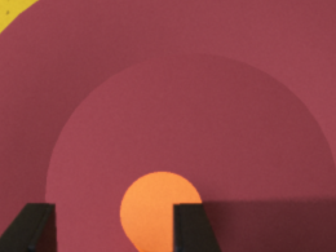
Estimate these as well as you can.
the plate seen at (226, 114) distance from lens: 11 in
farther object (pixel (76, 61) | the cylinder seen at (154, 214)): Pixel (76, 61)
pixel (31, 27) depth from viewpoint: 11 in
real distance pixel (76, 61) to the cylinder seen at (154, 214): 4 in
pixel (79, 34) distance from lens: 11 in
